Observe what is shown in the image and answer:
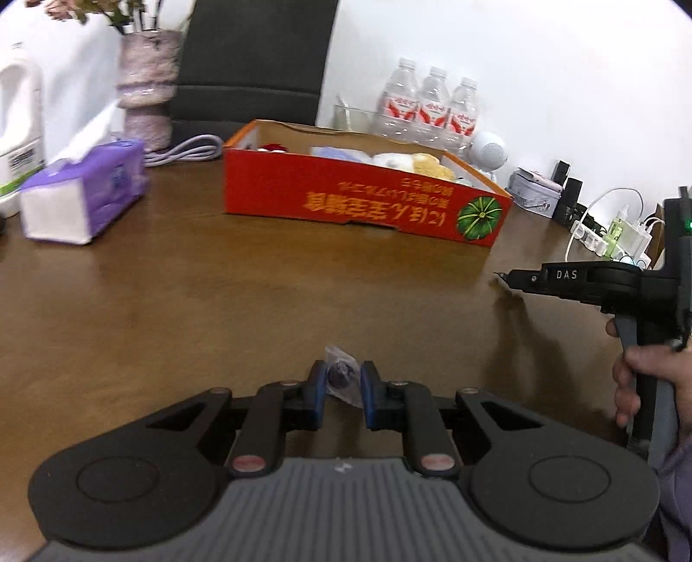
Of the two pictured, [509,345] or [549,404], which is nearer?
[549,404]

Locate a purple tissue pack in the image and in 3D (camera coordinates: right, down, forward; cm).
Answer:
(82, 190), at (-22.1, -8.4, 19.5)

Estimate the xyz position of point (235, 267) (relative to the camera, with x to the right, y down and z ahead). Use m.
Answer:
(-0.085, -0.018, 0.241)

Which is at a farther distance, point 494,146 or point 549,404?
point 494,146

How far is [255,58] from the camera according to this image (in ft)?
1.299

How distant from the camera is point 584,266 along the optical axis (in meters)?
0.182

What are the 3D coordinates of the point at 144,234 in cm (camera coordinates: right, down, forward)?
(-18.6, -5.1, 25.5)

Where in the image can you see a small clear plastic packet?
[340,378]

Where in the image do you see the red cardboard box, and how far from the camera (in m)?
(346, 202), 0.315 m

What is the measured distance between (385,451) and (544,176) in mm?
745

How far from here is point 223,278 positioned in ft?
0.743

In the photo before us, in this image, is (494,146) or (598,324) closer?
(598,324)

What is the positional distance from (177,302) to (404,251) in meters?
0.211

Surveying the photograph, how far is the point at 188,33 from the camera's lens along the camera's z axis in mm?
349

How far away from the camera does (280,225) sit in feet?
1.014

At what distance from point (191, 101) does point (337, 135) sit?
0.254 m

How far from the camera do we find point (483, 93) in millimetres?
522

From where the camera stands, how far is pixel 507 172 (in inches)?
24.64

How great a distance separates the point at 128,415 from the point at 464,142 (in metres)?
0.636

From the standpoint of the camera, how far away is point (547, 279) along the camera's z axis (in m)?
0.224
